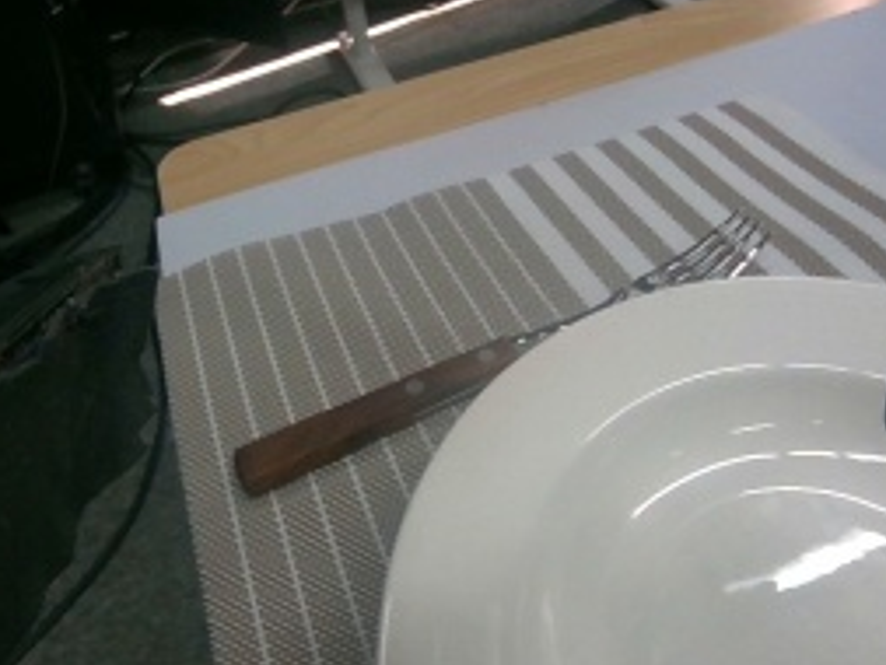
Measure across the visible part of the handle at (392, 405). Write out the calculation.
Real size ≈ 10.5 cm
Opposite edges: (240, 475), (531, 343)
Size in the image = sqrt((531 - 240)^2 + (475 - 343)^2) = 320 px
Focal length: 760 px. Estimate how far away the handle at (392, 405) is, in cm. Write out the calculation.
Depth = focal length * real size / size in the image = 760 * 10.5 / 320 = 24.9 cm
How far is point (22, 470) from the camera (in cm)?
6.5
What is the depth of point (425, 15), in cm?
183.6
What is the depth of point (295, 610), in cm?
20.7
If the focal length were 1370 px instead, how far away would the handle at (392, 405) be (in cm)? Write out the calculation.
Depth = focal length * real size / size in the image = 1370 * 10.5 / 320 = 45.0 cm
